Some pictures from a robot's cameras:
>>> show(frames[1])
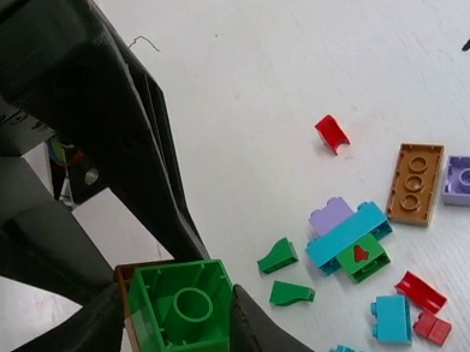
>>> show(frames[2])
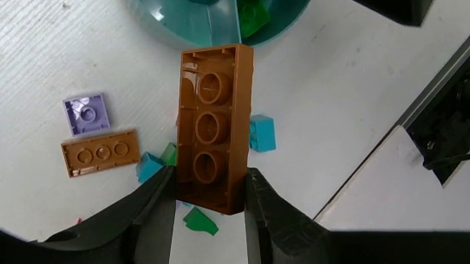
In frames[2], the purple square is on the left.
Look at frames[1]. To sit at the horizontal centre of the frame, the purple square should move left.
